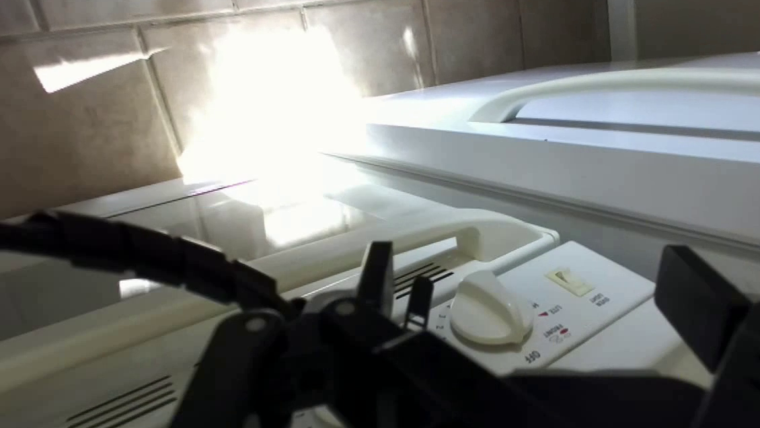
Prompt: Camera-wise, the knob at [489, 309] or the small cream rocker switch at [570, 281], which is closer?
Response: The knob

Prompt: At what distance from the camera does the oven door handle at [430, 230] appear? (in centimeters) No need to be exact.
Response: 35 cm

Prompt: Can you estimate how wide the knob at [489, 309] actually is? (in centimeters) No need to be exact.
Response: 4 cm

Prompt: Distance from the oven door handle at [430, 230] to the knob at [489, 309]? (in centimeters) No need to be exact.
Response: 8 cm

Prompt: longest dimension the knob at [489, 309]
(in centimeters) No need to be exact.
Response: 5 cm

